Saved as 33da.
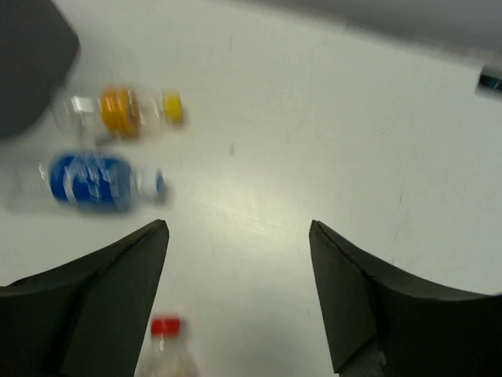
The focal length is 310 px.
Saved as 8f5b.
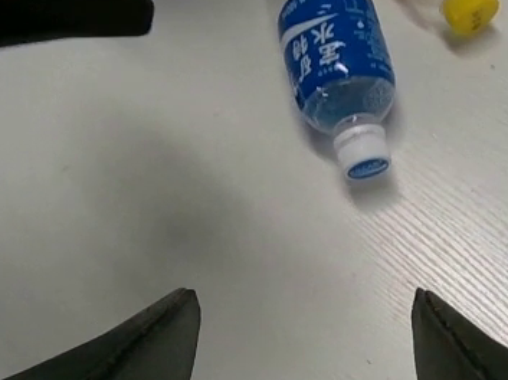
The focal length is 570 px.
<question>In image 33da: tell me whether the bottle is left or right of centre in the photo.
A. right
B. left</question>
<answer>B</answer>
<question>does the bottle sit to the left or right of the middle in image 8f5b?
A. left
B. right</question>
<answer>B</answer>
